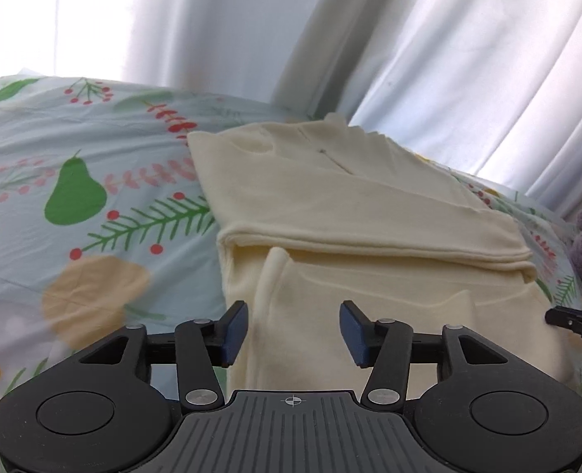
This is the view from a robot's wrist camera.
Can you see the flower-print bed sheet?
Yes
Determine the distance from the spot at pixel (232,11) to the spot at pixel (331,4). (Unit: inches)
They're about 5.0 inches apart.
